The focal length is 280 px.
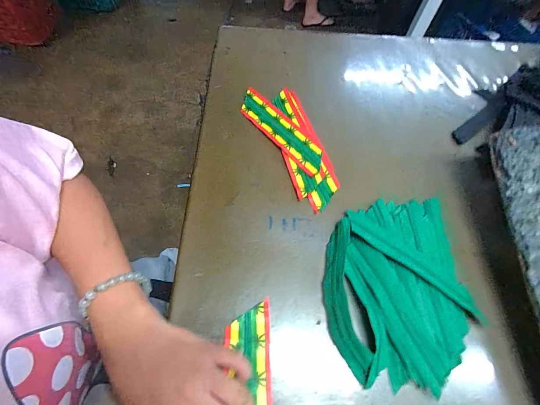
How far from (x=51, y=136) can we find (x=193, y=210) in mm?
167

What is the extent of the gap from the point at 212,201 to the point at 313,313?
178mm

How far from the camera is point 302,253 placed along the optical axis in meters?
0.334

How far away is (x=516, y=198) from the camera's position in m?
0.312

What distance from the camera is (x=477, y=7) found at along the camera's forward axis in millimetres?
1189

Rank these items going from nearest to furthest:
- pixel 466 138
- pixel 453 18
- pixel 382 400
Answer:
pixel 382 400 < pixel 466 138 < pixel 453 18

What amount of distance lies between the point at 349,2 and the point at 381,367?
2.542 meters

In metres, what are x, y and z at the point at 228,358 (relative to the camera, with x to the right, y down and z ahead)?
(-0.035, 0.131, 0.235)

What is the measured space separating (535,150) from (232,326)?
1.315 feet

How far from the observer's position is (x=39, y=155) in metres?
0.270

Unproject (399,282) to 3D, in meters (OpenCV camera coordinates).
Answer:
(0.142, 0.087, 0.308)

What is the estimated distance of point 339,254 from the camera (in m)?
0.313

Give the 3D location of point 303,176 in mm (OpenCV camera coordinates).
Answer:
(45, -35, 380)

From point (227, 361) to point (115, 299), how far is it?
0.111m

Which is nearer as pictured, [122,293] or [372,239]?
[122,293]

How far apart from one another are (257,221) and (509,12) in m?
1.580

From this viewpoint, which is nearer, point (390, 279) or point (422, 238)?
point (390, 279)

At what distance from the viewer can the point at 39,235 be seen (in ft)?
0.821

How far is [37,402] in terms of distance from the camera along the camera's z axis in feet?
0.637

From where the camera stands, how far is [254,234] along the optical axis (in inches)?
13.53

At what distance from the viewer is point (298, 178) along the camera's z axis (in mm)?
379

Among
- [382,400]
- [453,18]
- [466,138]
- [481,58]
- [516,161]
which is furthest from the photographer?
[453,18]

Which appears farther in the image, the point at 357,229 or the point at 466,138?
the point at 466,138
